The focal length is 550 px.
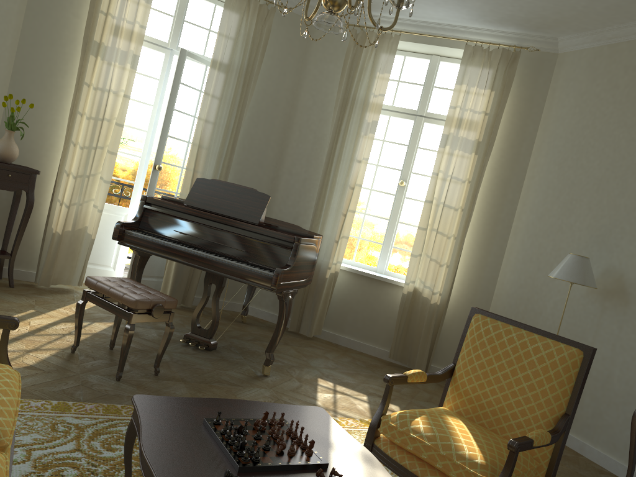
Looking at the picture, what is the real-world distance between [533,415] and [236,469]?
1.50m

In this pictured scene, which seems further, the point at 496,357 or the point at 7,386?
the point at 496,357

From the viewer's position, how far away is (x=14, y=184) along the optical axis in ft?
16.2

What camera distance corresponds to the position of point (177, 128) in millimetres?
5989

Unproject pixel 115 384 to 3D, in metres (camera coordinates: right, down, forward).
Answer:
(-1.29, 0.93, 3.51)

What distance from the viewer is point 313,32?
634 centimetres

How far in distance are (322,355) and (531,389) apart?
9.97 ft

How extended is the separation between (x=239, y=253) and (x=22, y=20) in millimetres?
3130

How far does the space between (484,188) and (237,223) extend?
271 centimetres

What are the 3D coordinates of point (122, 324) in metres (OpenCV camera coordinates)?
(-1.72, 0.76, 4.84)

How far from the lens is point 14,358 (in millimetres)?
3529

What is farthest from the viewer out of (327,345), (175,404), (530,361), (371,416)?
(327,345)

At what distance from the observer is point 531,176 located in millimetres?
5490

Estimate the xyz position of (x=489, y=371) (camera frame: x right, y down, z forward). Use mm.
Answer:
(873, 676, 2809)

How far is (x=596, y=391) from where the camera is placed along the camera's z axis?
445 centimetres

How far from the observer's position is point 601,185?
188 inches

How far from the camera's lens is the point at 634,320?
429 centimetres

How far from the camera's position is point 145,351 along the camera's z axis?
428 cm

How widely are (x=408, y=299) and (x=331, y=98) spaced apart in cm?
241

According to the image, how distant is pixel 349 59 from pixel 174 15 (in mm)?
1969

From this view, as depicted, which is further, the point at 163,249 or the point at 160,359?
the point at 163,249

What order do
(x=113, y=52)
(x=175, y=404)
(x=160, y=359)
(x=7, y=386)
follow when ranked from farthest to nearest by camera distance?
1. (x=113, y=52)
2. (x=160, y=359)
3. (x=175, y=404)
4. (x=7, y=386)

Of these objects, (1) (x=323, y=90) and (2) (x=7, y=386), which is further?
(1) (x=323, y=90)
